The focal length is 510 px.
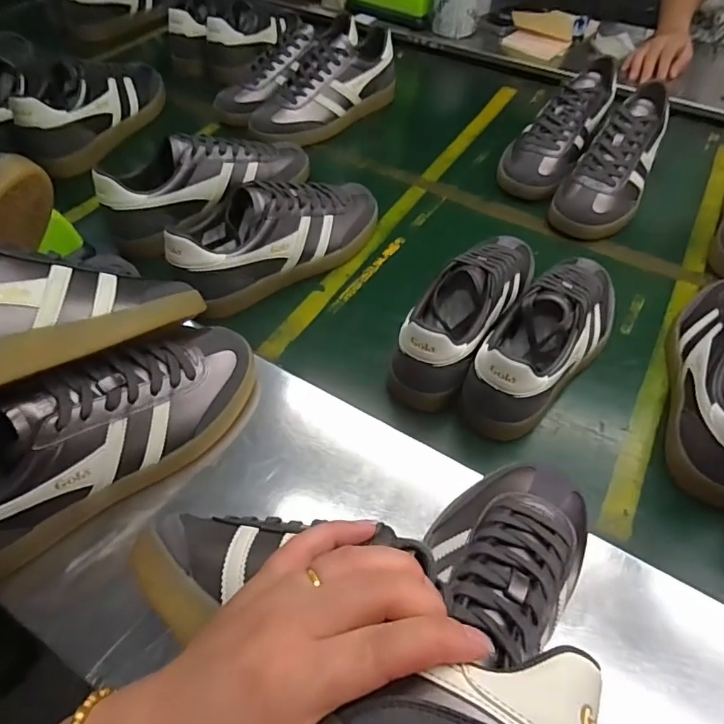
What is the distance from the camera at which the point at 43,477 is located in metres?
0.337

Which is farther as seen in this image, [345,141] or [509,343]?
[345,141]

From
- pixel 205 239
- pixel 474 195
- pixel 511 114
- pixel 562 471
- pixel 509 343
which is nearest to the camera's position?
pixel 562 471

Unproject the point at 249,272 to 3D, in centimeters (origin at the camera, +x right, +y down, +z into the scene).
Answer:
(-11.8, -9.4, 53.2)

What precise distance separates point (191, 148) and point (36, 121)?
0.831 ft

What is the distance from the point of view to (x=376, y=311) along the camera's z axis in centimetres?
57.5

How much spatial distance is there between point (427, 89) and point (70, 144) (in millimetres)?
674

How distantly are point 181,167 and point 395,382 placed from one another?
1.136 feet

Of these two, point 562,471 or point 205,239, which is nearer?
point 562,471

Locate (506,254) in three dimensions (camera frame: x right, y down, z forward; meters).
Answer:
(0.149, -0.112, 0.527)

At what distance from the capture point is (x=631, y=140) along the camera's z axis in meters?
0.629

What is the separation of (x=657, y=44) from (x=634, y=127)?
0.350 metres

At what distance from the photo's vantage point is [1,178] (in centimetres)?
38.6

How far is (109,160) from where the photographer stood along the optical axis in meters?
0.770

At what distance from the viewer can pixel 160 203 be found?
57.4 centimetres

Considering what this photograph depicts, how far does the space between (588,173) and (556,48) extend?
43.7 centimetres

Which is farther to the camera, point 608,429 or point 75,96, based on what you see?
point 75,96

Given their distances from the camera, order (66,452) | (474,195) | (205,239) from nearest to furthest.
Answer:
(66,452)
(205,239)
(474,195)

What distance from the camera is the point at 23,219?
41.5 centimetres

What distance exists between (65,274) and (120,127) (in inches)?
19.69

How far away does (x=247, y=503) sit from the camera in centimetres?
39.3

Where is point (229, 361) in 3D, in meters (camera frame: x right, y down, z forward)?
(-0.112, 0.000, 0.428)

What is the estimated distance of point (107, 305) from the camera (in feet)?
1.215
